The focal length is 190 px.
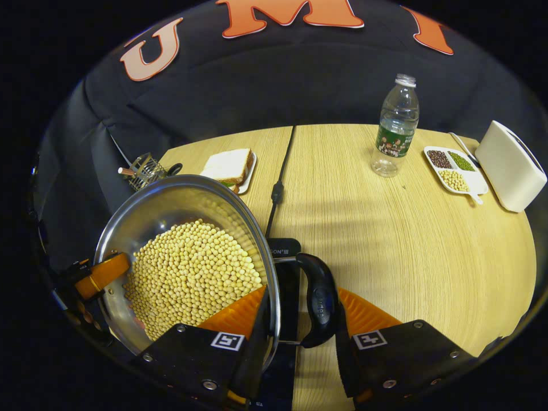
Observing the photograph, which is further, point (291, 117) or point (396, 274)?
point (291, 117)

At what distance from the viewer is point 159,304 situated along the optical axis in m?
0.16

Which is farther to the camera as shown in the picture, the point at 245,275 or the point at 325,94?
the point at 325,94

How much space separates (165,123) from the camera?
524mm

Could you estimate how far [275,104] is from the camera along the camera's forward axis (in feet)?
1.53

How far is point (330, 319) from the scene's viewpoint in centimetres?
9.1

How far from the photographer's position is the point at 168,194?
0.20m

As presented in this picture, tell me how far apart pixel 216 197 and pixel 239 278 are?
9.9 centimetres

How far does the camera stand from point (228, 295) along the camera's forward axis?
16.8 cm

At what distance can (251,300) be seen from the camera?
0.12m

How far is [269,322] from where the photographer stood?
96mm

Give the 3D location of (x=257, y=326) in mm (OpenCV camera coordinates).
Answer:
(-12, 77, 81)

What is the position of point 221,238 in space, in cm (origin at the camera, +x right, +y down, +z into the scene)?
(-6.5, 4.5, 21.2)

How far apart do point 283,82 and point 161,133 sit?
0.51 meters

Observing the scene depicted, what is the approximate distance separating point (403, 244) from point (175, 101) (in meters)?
0.73

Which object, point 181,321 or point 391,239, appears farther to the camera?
point 391,239

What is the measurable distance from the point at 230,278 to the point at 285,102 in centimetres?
52.2

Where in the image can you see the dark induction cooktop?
(286, 285)
